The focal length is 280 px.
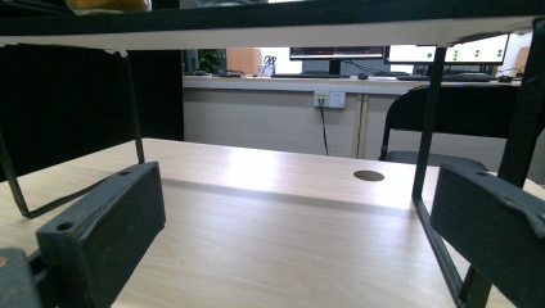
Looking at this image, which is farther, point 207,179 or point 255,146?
point 255,146

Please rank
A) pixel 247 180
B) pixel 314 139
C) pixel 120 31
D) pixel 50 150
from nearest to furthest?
pixel 120 31
pixel 247 180
pixel 50 150
pixel 314 139

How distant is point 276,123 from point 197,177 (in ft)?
4.141

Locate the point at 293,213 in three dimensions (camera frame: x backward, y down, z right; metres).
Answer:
(-0.382, 0.082, 0.029)

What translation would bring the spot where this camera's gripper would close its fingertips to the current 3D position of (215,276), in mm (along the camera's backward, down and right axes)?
(-156, 112, -63)

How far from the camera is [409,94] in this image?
900 mm

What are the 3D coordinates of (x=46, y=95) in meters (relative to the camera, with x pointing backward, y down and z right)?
(-1.196, -0.250, -0.969)

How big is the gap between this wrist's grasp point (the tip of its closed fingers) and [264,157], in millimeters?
491

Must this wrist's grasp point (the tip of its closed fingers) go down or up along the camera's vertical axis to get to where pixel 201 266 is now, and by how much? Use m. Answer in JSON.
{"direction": "down", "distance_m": 0.106}

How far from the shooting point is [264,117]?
1.739 m

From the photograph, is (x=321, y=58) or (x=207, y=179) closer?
(x=207, y=179)

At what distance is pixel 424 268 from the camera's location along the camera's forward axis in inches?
11.17

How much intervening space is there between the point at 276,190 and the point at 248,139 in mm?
1383

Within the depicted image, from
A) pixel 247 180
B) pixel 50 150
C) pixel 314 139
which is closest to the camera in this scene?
pixel 247 180

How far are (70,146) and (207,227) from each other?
50.36 inches

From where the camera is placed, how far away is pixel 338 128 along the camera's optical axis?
1614 millimetres

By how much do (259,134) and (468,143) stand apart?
1115 mm

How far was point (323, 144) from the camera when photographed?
1668 millimetres

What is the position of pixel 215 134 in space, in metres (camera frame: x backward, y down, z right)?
(-1.881, -0.131, -0.380)

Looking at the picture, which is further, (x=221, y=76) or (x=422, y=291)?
(x=221, y=76)

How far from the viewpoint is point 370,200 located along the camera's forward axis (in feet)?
1.382

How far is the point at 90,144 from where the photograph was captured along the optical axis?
4.476ft

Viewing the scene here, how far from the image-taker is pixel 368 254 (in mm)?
305

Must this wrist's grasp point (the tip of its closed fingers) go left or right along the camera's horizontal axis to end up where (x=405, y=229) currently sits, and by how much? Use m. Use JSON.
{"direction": "right", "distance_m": 0.159}

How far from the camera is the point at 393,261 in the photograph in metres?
0.296

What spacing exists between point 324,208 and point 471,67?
1.716 meters

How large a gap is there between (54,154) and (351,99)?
1.470 metres
